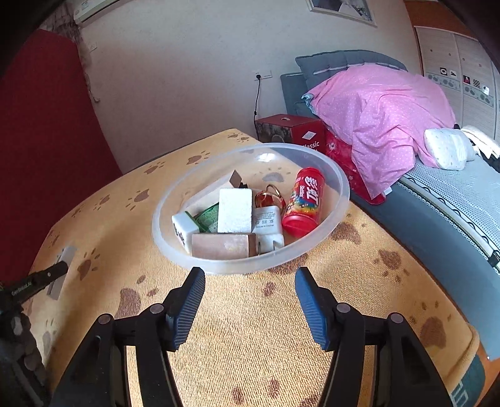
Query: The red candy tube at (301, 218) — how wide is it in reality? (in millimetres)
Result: It measures about 31 mm.
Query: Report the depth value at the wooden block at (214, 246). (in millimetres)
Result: It's 157 mm away.
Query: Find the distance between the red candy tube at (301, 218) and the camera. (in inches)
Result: Its depth is about 6.4 in.
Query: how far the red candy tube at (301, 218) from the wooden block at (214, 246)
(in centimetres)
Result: roughly 7.7 cm
